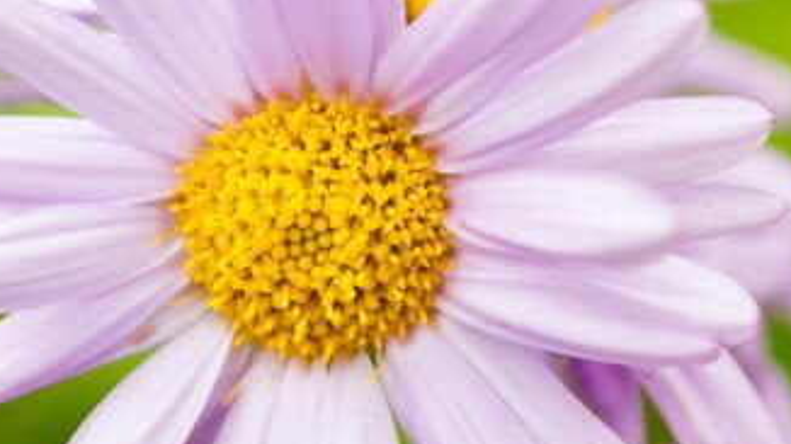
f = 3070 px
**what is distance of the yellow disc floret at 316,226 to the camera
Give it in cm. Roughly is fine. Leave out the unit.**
16

